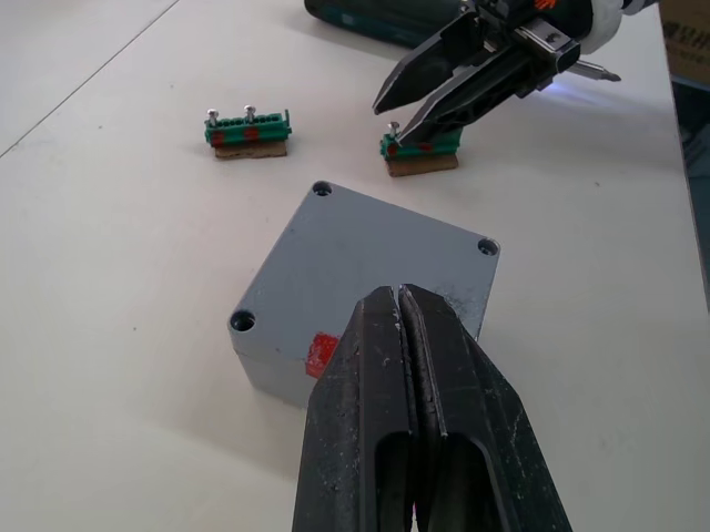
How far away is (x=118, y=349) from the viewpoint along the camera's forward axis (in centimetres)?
18.5

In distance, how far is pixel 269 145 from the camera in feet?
0.85

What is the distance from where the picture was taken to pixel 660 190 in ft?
0.89

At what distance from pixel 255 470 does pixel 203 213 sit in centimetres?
13.2

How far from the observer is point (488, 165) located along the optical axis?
267 mm

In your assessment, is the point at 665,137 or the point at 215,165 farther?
the point at 665,137

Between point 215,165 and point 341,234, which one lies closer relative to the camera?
point 341,234

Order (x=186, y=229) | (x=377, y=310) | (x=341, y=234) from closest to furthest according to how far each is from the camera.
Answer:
(x=377, y=310)
(x=341, y=234)
(x=186, y=229)

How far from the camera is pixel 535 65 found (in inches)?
8.20

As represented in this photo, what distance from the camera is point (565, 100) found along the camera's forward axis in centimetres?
31.2

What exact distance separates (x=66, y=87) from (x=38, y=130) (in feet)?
0.14

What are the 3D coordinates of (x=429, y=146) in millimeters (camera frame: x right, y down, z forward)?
(43, -69, 254)

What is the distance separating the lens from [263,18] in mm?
343

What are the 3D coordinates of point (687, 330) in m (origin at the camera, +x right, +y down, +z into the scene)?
(0.166, 0.033, 0.215)

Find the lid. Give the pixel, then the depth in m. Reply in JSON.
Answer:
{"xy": [371, 259], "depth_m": 0.157}

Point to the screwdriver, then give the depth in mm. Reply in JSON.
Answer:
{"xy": [378, 22], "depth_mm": 309}

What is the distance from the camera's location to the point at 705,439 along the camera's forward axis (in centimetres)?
18.4

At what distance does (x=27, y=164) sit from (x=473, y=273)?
0.25 metres

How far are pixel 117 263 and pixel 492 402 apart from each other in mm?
201
